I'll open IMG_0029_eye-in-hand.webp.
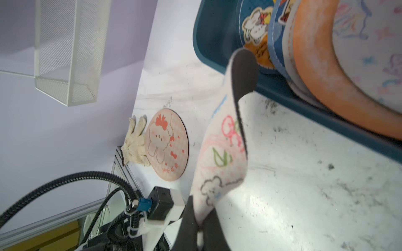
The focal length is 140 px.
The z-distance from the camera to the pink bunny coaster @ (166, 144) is 37 cm.
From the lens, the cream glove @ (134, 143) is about 47 cm away.
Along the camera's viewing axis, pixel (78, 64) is 27 cm out.
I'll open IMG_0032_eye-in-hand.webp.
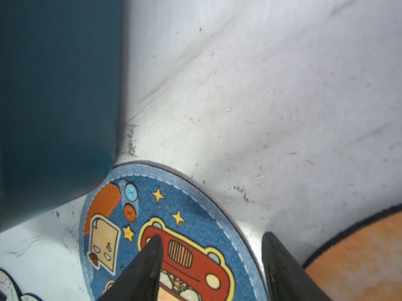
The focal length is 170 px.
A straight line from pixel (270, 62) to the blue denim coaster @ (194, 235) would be 11 cm long.
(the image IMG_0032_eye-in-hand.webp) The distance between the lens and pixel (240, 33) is 9 cm.
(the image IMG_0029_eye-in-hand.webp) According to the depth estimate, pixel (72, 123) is 46 cm from the camera.
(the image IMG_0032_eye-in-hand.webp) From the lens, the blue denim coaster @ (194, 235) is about 12 cm away.
